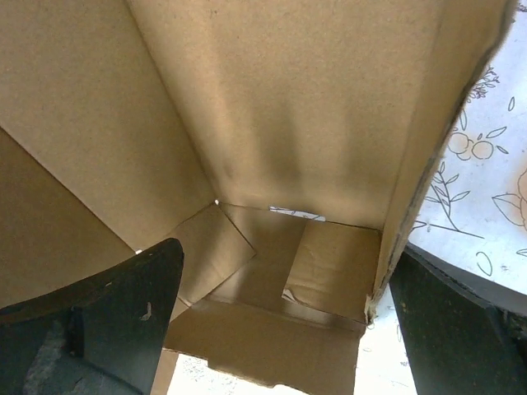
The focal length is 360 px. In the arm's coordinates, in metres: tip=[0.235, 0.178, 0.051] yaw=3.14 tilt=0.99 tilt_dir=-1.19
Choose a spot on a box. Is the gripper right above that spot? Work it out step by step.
Box: pixel (142, 118)
Spot straight below the gripper: (308, 240)
Offset right in the picture ≈ -0.040 m
Offset up in the picture ≈ 0.050 m
Picture right, in the arm's axes = (cos(yaw), sin(yaw)) = (cos(3.14), sin(3.14)) = (-1.000, 0.002)
Picture up, in the arm's axes = (-sin(yaw), cos(yaw)) = (-0.002, -1.000)
Move = offset right × picture right + offset up × picture up = -0.040 × (-1.000, 0.002) + 0.050 × (-0.002, -1.000) = (0.040, -0.050) m
New position = tip + move = (0.235, 0.178) + (0.040, -0.050) = (0.275, 0.128) m
Distance to move = √(0.040² + (-0.050)²) = 0.064 m
Lined up (within 0.02 m)? 0.064 ≥ 0.02, so no
